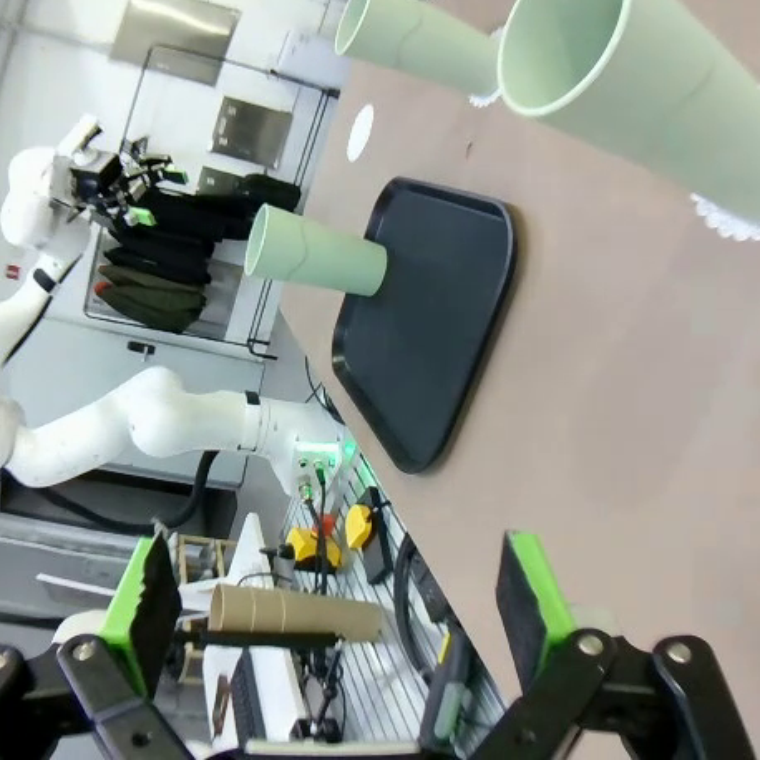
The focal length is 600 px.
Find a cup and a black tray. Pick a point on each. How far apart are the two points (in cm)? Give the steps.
Cup: pixel (291, 246), depth ≈ 66.1 cm
Black tray: pixel (412, 341), depth ≈ 62.1 cm
Offset across the image ≈ 16.9 cm
Depth offset = 66.1 − 62.1 = 4.0 cm
Distance = √(offset across the image² + depth offset²) = √(16.9² + 4.0²) = 17.4 cm
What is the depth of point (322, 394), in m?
1.19
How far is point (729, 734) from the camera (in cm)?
6.5
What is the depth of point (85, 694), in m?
0.08
